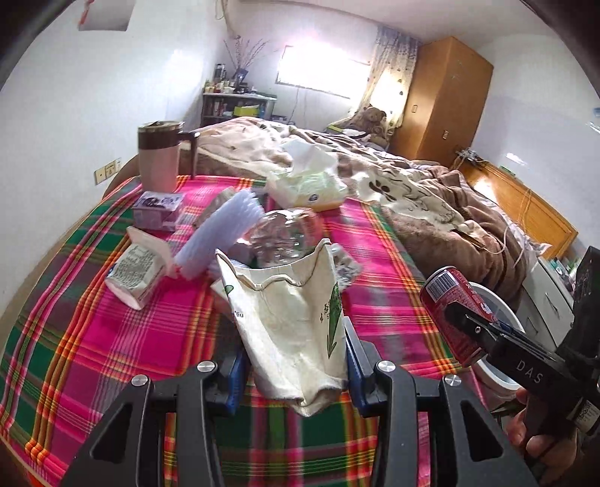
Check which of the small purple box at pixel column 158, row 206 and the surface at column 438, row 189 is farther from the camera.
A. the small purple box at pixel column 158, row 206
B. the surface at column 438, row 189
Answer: B
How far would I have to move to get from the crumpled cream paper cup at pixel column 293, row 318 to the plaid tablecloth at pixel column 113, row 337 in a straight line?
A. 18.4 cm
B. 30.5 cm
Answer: A
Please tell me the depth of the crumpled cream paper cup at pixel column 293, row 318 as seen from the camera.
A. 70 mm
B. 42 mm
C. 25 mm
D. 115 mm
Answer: D
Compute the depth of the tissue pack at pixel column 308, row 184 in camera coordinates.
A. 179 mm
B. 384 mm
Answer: B
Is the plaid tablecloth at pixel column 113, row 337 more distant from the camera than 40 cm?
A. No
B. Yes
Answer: A
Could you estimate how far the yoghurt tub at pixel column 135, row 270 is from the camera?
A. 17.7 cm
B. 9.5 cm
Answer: A
